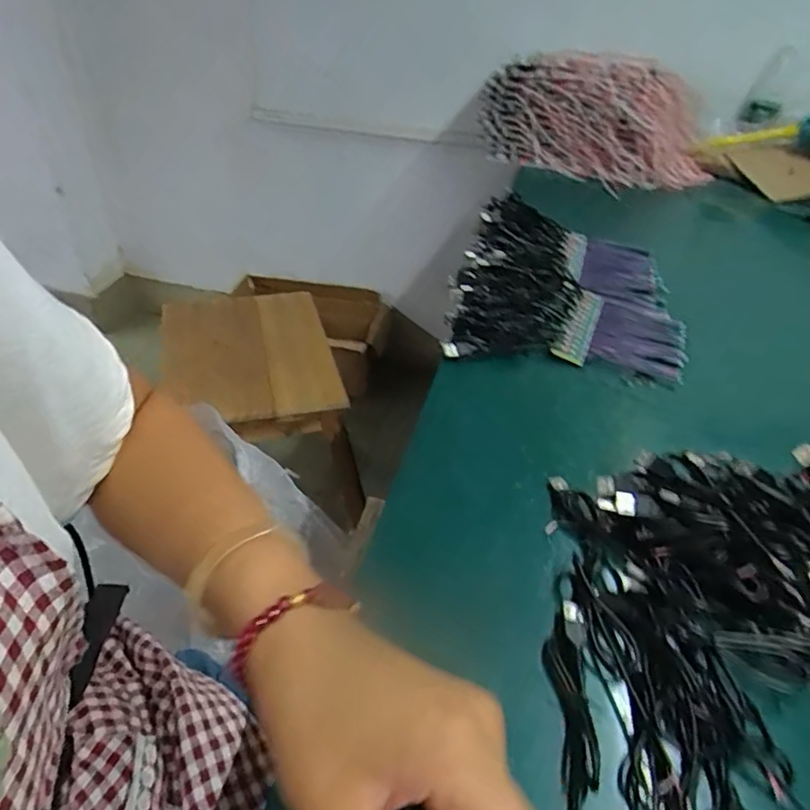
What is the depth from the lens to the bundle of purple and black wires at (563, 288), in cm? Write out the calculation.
Edges: (452, 299), (684, 327)
Actual size parallel to the image plane ≈ 28.9 cm
Apparent size = √((684 − 452)² + (327 − 299)²) = 234 px
Focal length ≈ 560 px
Depth = focal length × actual size / apparent size = 560 × 28.9 / 234 = 69.2 cm
